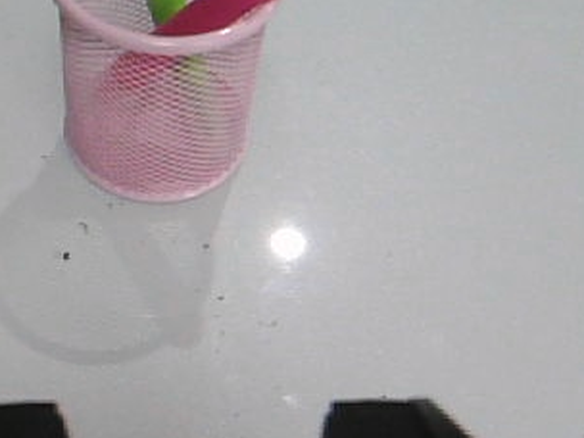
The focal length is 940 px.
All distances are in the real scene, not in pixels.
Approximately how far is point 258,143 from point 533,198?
0.402ft

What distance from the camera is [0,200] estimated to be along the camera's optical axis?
39.0 cm

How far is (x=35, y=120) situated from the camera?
1.364 feet

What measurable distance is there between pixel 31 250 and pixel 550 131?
24.3 cm

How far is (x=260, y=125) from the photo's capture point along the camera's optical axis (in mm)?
433

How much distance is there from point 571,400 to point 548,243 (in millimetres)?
71

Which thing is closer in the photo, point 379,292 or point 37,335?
point 37,335

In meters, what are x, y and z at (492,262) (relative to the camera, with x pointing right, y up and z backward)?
(0.083, -0.018, -0.412)

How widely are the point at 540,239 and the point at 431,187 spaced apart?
0.05m

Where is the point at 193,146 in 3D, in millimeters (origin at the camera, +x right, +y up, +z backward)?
(-39, 29, -375)

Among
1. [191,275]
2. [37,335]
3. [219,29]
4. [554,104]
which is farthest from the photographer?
[554,104]

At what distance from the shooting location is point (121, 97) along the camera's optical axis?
1.131ft

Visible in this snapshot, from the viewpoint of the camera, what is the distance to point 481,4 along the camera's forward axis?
49.7cm

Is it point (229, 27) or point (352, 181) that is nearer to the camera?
point (229, 27)

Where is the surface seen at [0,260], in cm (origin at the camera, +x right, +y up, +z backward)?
(-11.8, -1.7, -37.5)

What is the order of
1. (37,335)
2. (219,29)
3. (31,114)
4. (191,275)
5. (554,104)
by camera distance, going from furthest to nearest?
(554,104), (31,114), (191,275), (37,335), (219,29)

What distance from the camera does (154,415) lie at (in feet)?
1.15

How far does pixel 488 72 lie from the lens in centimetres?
47.2

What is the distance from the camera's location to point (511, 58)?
479mm

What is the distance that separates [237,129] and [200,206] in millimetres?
38

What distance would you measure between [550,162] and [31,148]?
0.23 m

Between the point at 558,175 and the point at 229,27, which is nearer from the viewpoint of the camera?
the point at 229,27

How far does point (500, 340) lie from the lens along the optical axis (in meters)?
0.39
